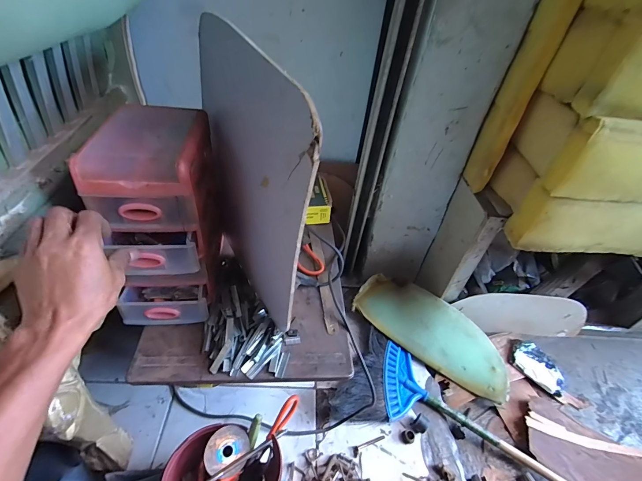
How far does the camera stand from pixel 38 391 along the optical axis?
0.853ft

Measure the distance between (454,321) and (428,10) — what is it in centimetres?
66.0

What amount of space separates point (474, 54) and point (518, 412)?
0.76 meters

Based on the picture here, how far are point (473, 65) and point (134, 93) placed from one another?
2.133ft

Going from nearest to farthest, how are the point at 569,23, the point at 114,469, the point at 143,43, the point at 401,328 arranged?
1. the point at 569,23
2. the point at 114,469
3. the point at 143,43
4. the point at 401,328

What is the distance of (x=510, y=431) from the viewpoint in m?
0.70

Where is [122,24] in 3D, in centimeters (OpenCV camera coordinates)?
(-35.4, -38.5, 56.5)

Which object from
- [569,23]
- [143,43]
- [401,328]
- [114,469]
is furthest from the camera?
[401,328]

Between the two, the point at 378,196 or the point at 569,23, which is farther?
the point at 378,196

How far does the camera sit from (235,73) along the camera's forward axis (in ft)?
1.62

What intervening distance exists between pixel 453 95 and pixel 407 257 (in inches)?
17.05

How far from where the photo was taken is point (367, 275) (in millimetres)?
916

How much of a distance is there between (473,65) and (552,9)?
0.402 feet

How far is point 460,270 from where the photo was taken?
28.46 inches

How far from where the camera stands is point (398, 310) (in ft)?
2.68

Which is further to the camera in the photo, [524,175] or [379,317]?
[379,317]

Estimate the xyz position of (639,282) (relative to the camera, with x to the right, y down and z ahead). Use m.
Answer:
(0.920, 0.122, 0.915)

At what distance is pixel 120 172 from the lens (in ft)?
1.25

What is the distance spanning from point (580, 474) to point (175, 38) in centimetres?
122.6

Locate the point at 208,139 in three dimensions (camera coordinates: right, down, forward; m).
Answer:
(-0.183, -0.164, 0.514)

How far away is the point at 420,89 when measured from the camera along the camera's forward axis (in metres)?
0.60

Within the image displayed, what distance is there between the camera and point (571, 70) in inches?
18.44
